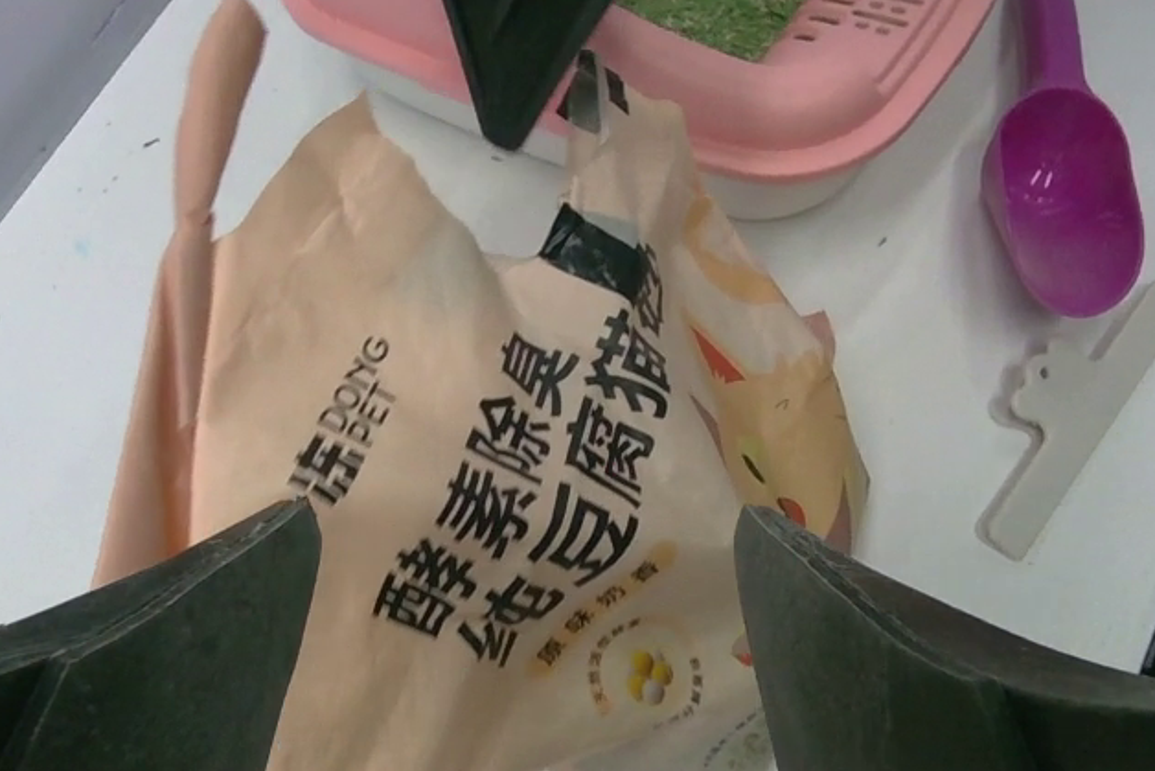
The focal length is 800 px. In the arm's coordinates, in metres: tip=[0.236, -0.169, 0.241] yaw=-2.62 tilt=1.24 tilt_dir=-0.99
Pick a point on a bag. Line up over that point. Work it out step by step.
Bag: pixel (528, 416)
Spot straight below the gripper: (588, 575)
Error right in the image ≈ -0.013 m
Error up in the image ≈ 0.040 m
Image right, in the arm's axes = (cos(yaw), sin(yaw)) = (cos(-2.62), sin(-2.62)) = (-0.867, -0.498)
Image up, in the arm's axes = (-sin(yaw), cos(yaw)) = (0.498, -0.867)
Move = error right · image right + error up · image up = -0.013 · (-0.867, -0.498) + 0.040 · (0.498, -0.867) = (0.031, -0.028) m
Goal = tip + move = (0.236, -0.169) + (0.031, -0.028) = (0.267, -0.197) m
Length of the move = √(0.031² + (-0.028)²) = 0.042 m
Lined up to begin with (within 0.02 m)? 0.042 ≥ 0.02, so no
